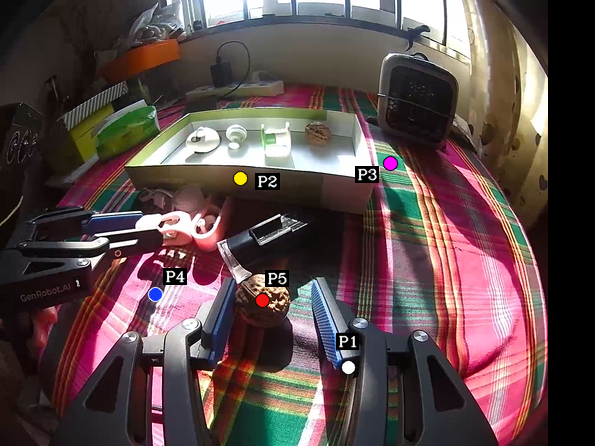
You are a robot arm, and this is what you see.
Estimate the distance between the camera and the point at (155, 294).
0.130 m.
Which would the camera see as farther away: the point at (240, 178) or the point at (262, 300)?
The point at (240, 178).
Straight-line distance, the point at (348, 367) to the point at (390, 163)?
0.227 m.
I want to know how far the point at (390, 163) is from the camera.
0.213 m.
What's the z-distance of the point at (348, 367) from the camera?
0.063 m.
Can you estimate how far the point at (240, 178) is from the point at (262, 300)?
0.099 m.
